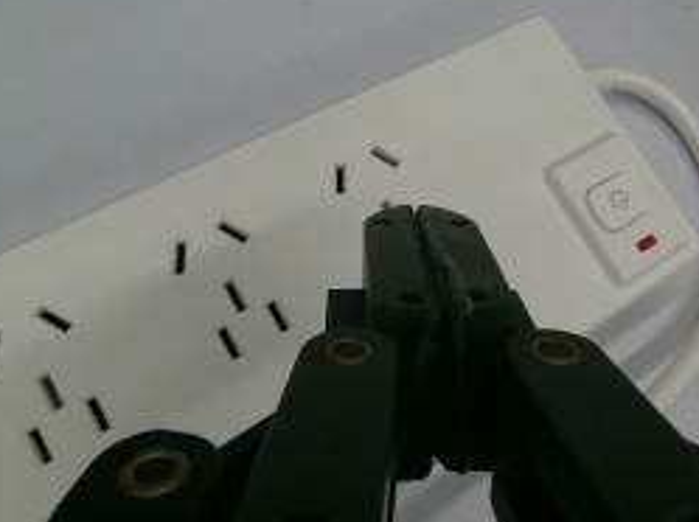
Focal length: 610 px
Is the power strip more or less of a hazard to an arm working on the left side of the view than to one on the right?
More.
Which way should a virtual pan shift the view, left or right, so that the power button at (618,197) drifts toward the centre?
Right.
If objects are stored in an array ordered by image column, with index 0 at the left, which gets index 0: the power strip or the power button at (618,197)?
The power strip.
